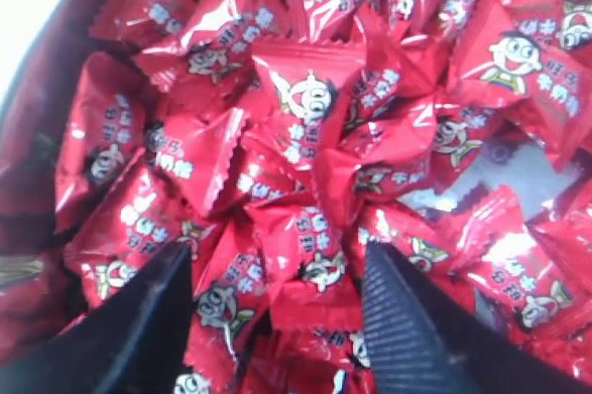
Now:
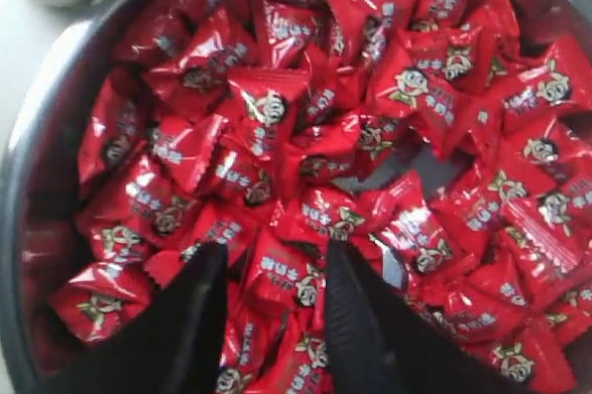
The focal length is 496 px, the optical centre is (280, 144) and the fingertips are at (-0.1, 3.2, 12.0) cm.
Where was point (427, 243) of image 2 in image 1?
[534, 288]
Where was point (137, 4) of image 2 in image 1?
out of view
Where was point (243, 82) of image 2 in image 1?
[273, 60]
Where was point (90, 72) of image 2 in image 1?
[62, 57]
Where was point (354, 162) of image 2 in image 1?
[430, 170]
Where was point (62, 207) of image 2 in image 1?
[41, 239]
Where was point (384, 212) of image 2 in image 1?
[474, 244]
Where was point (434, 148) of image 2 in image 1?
[549, 150]
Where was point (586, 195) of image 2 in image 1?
out of view
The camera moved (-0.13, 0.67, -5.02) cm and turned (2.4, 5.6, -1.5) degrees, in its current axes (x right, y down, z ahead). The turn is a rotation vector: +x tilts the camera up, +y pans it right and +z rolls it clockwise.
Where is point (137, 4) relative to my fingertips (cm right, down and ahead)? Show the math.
In image 1: out of view, so can't triangulate
Estimated depth ≈ 17.0 cm
Right of the camera = (x − centre x) × depth / focal length = (137 − 280) × 17.0 / 496 = -4.9 cm
Down from the camera = (y − centre y) × depth / focal length = (4 − 144) × 17.0 / 496 = -4.8 cm
Offset = (right, down, depth) − fingertips = (-4.9, -4.8, 17.0) − (-0.1, 3.2, 12.0) = (-4.8, -8.0, 5.0) cm
Is that point where the fingertips would close? no
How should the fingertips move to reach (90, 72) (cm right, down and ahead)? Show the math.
In image 1: (62, 57)
Lens distortion: small
Corrected for the turn = (62, 57) rotated by (-2.4, -5.6, 1.5) degrees = (5, 68)
Disparity in x = 5 − 90 = -85 px
Pixels from centre = 5 − 280 = -275 px
Depth = (focal length × move right − pixels from centre × move ahead) / disparity = (496 × (-0.13) − (-275) × (-5.02)) / (-85) = (-64.48 − 1380.5) / (-85) = -1444.98 / (-85) = 17.0 cm
Right of the camera = (x − centre x) × depth / focal length = (90 − 280) × 17.0 / 496 = -6.5 cm
Down from the camera = (y − centre y) × depth / focal length = (72 − 144) × 17.0 / 496 = -2.5 cm
Offset = (right, down, depth) − fingertips = (-6.5, -2.5, 17.0) − (-0.1, 3.2, 12.0) = (-6.4, -5.7, 5.0) cm
Is that point where the fingertips would close? no
